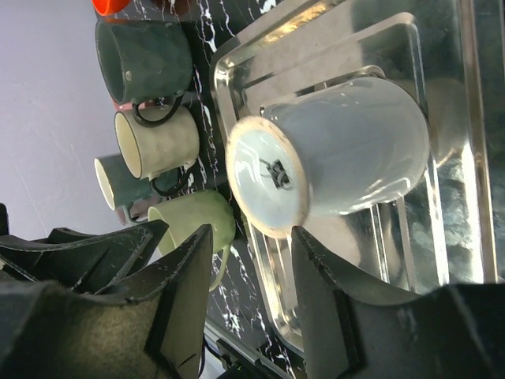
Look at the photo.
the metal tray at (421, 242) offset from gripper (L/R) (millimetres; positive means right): 113
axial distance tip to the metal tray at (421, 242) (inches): 1.0
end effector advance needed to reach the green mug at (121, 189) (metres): 0.207
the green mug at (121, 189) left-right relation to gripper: left
